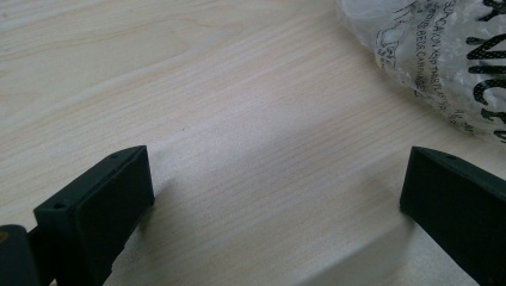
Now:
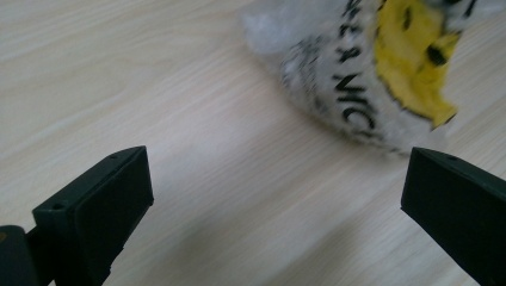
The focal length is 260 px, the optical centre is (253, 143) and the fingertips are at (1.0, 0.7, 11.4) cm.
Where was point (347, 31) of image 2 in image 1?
out of view
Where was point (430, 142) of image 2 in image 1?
out of view
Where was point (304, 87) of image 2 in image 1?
[418, 55]
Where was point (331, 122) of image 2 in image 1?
[443, 102]
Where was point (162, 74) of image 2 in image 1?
[232, 38]
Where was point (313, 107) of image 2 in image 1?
[422, 83]
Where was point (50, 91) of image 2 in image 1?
[109, 45]
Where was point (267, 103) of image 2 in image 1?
[353, 79]
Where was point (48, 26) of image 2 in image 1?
out of view
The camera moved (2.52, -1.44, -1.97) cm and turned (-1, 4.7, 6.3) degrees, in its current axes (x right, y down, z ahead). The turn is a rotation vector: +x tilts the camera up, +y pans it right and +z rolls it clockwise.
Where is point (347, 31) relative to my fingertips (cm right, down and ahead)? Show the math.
Match in image 1: out of view, so can't triangulate
Estimated depth: about 9.7 cm
Right of the camera = (x - centre x) * depth / focal length = (347 - 253) * 9.7 / 260 = 3.5 cm
Down from the camera = (y - centre y) * depth / focal length = (31 - 143) * 9.7 / 260 = -4.2 cm
Offset = (right, down, depth) - fingertips = (3.5, -4.2, 9.7) - (1.0, 0.7, 11.4) = (2.5, -4.9, -1.7) cm
Is that point where the fingertips would close? no
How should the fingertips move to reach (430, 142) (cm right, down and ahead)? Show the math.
Match in image 1: out of view, so can't triangulate
Estimated depth: about 12.4 cm
Right of the camera = (x - centre x) * depth / focal length = (430 - 253) * 12.4 / 260 = 8.4 cm
Down from the camera = (y - centre y) * depth / focal length = (142 - 143) * 12.4 / 260 = 0.0 cm
Offset = (right, down, depth) - fingertips = (8.4, 0.0, 12.4) - (1.0, 0.7, 11.4) = (7.4, -0.7, 1.0) cm
Is that point where the fingertips would close? no
